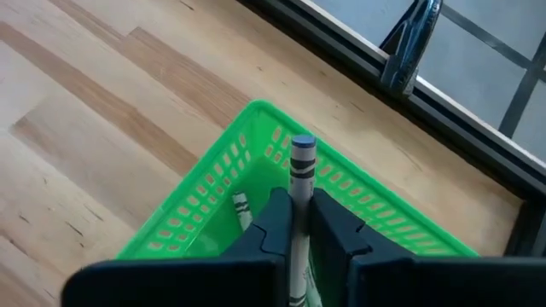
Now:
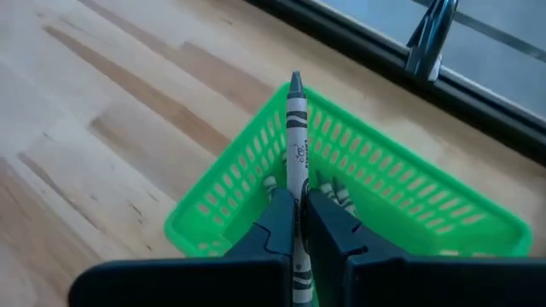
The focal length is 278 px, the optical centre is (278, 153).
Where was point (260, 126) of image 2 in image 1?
[220, 151]
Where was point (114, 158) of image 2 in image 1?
[48, 169]
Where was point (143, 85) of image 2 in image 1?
[83, 80]
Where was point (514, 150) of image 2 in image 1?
[475, 166]
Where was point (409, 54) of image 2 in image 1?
[385, 63]
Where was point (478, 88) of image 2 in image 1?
[448, 103]
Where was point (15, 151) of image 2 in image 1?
out of view
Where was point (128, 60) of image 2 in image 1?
[62, 45]
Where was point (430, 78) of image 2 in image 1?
[405, 91]
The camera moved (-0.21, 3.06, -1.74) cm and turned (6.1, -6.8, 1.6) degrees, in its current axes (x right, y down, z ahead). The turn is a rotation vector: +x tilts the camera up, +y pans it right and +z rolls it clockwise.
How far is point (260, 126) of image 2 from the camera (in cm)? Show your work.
Same point in image 1: (220, 151)
Lens distortion: small
With the camera's turn undone = (220, 151) rotated by (-6.1, 6.8, -1.6) degrees = (254, 182)
Disparity in y = 182 - 126 = 56 px
Pixels from centre = 182 - 153 = 29 px
Depth = (focal length * move down - pixels from centre * move ahead) / disparity = (278 * 3.06 - 29 * (-1.74)) / 56 = (850.68 - (-50.46)) / 56 = 901.14 / 56 = 16.1 cm
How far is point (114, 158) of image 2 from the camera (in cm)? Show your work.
Same point in image 1: (48, 169)
Lens distortion: small
With the camera's turn undone = (48, 169) rotated by (-6.1, 6.8, -1.6) degrees = (97, 202)
Disparity in y = 202 - 158 = 44 px
Pixels from centre = 202 - 153 = 49 px
Depth = (focal length * move down - pixels from centre * move ahead) / disparity = (278 * 3.06 - 49 * (-1.74)) / 44 = (850.68 - (-85.26)) / 44 = 935.94 / 44 = 21.3 cm
